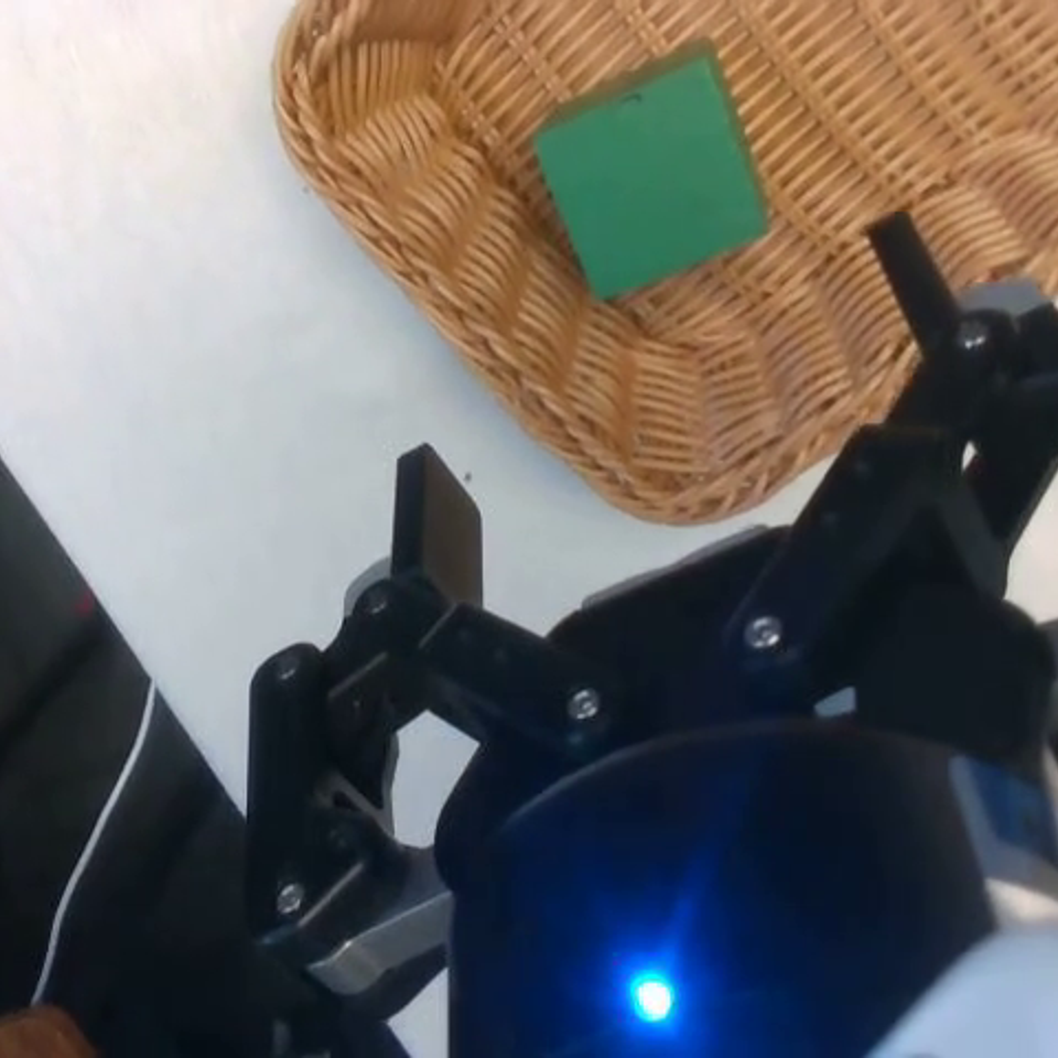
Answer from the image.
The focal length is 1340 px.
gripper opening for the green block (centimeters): 5.2
